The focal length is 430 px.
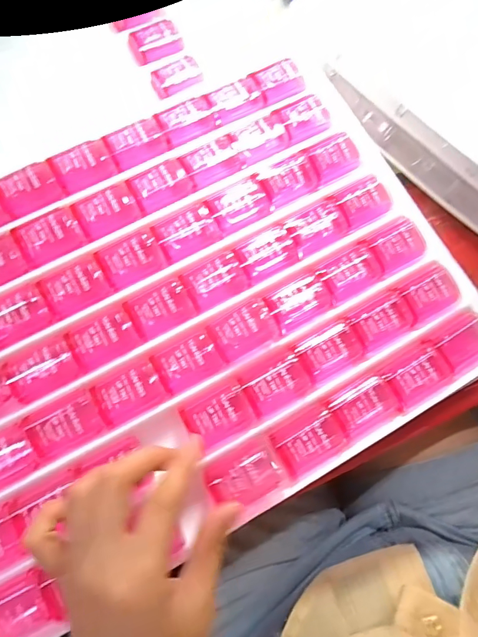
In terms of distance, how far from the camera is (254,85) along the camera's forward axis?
0.341 metres

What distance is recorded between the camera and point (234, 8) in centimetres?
38.9

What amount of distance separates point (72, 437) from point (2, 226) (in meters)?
0.159

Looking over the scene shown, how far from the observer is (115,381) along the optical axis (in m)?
0.278

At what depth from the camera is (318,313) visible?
304 mm

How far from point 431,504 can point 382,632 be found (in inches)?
6.14

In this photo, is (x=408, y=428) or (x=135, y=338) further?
(x=408, y=428)

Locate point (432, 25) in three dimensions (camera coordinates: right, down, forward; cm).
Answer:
(15.9, -24.1, 35.6)

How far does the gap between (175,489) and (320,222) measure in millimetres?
203

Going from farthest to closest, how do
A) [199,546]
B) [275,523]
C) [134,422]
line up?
[275,523] > [134,422] > [199,546]

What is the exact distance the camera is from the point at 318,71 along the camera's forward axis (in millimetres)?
353

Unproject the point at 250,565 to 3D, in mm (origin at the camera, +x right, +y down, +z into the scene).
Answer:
(9, 199, 349)

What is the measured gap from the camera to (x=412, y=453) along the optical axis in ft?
1.312

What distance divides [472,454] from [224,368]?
264 mm

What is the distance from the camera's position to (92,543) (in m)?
0.203

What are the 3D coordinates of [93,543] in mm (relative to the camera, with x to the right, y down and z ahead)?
(-68, 105, 203)

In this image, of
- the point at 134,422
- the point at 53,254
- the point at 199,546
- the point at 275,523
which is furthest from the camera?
the point at 275,523

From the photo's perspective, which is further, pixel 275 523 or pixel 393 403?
pixel 275 523

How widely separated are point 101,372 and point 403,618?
0.243 metres

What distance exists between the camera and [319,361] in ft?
0.944

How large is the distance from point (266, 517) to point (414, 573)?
0.115 m

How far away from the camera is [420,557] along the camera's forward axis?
316mm
